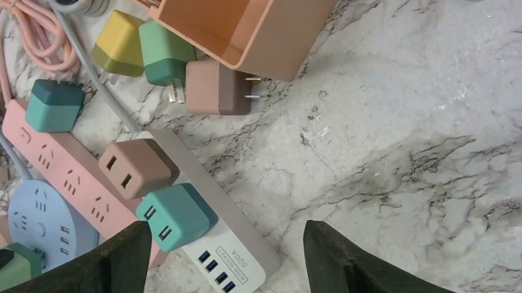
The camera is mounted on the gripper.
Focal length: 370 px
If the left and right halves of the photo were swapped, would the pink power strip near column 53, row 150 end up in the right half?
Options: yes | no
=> yes
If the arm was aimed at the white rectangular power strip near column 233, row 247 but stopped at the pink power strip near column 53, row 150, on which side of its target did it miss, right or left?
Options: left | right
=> left
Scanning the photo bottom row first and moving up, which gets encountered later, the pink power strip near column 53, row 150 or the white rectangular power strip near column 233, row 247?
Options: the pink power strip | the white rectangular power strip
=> the pink power strip
